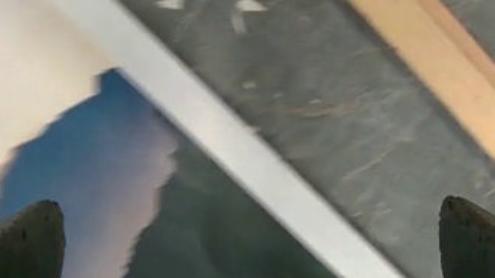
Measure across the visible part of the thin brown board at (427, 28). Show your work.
Real span ≈ 2.1 cm
Edges: (398, 55), (447, 10)
Span in the image = sqrt((447 - 398)^2 + (55 - 10)^2) = 67 px
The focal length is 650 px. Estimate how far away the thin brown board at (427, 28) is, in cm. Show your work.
Depth = focal length * real span / span in the image = 650 * 2.1 / 67 = 20.4 cm
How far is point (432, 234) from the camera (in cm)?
23.6
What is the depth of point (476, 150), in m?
0.224
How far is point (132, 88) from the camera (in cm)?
22.1
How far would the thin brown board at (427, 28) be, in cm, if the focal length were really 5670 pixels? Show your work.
Depth = focal length * real span / span in the image = 5670 * 2.1 / 67 = 177.7 cm
